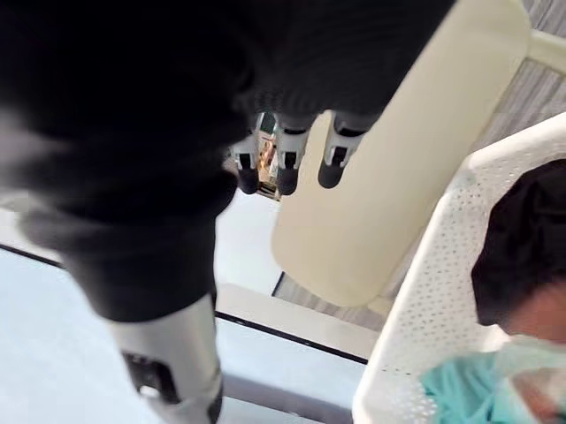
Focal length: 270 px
(1) How far into the scene is the point at 503,215, counting from the camera? Round it.
Solution: About 30 cm from the camera.
(2) How far into the scene is the point at 24,155, counting from the camera? Round it.
Solution: About 4 cm from the camera.
(3) How far into the scene is the point at 294,149, counting from the camera? Round it.
Solution: About 15 cm from the camera.
